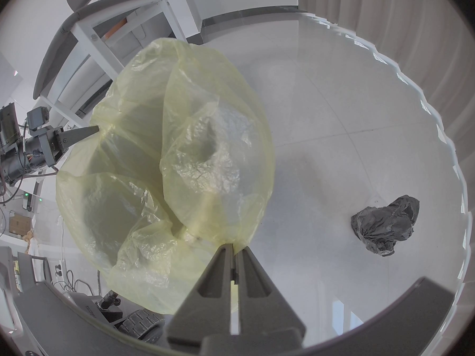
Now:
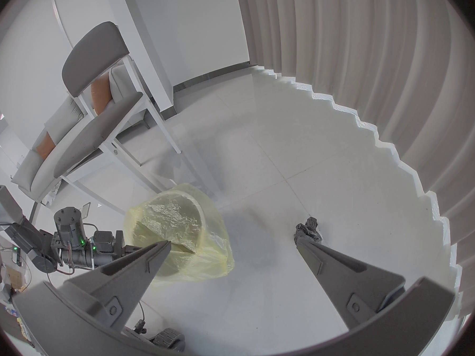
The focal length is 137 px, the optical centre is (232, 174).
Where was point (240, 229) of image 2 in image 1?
[274, 190]
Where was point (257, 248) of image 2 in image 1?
[296, 225]
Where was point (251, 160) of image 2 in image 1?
[301, 96]
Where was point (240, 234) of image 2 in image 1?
[273, 197]
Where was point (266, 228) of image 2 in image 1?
[315, 196]
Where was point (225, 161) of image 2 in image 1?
[262, 92]
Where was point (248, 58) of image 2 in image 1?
[296, 2]
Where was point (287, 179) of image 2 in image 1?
[350, 133]
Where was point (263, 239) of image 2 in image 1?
[307, 213]
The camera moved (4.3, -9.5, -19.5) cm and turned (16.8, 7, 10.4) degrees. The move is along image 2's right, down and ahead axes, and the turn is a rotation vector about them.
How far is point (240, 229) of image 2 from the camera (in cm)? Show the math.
Same point in image 1: (274, 190)
Lens distortion: small
With the camera's turn undone = (274, 190) rotated by (-16.8, -7, -10.4) degrees = (265, 225)
Parallax in x = 265 - 240 = 25 px
Pixels from centre = 265 - 232 = 33 px
Depth = (focal length * move right - pixels from centre * move ahead) / parallax = (137 * 4.3 - 33 * (-19.5)) / 25 = (589.1 - (-643.5)) / 25 = 1232.6 / 25 = 49.3 cm
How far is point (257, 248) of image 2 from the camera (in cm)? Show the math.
Same point in image 1: (296, 225)
Lens distortion: too large to triangulate
Estimated depth: about 44.7 cm
